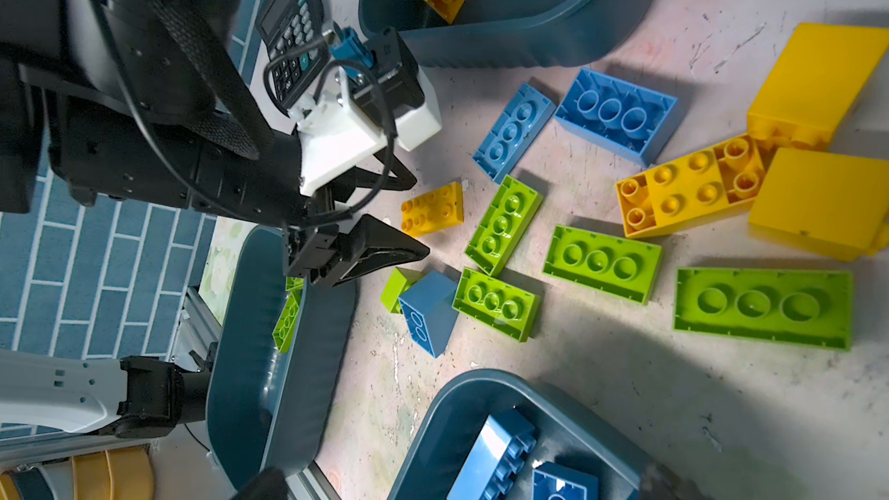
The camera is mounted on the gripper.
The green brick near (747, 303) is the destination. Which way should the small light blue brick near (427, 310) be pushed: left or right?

right

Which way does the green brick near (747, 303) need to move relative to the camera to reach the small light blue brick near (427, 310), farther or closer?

farther

